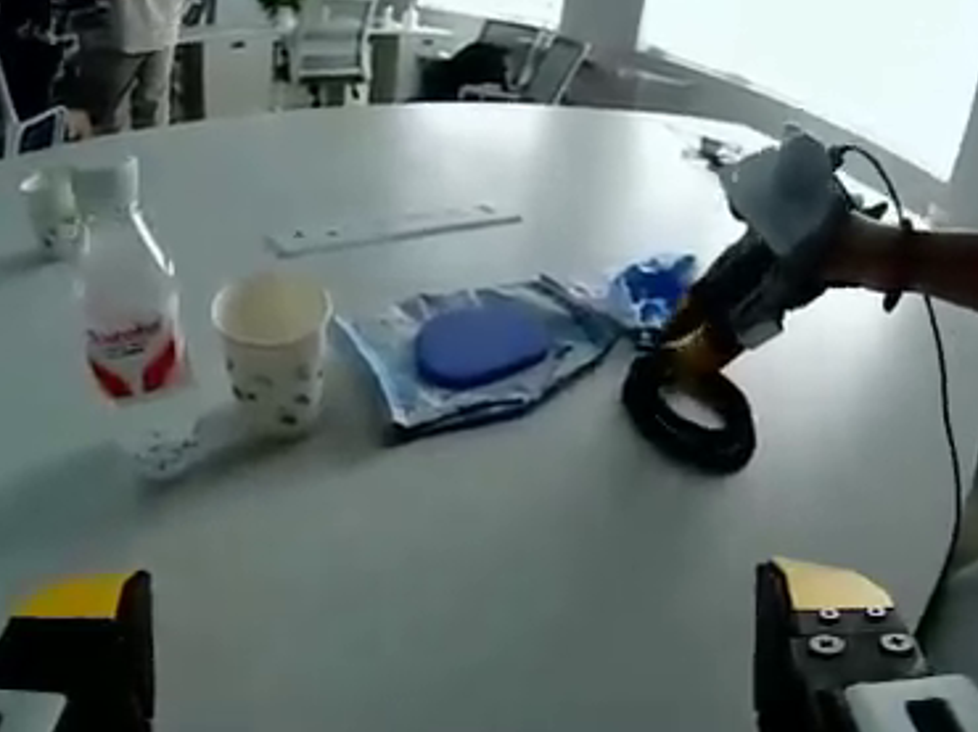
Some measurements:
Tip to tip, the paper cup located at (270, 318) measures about 4 inches.
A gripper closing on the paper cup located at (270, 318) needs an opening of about 2 inches.
